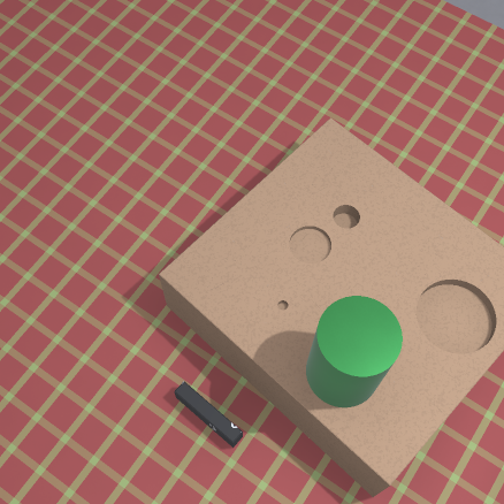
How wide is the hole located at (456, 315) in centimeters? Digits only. 5.2
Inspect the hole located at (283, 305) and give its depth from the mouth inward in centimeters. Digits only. 0.4
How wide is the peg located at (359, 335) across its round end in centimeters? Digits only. 4.6
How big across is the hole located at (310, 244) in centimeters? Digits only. 2.9
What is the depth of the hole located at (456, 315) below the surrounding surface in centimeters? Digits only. 0.9
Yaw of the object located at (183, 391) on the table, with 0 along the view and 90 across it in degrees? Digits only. 51
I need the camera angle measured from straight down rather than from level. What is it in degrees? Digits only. 26
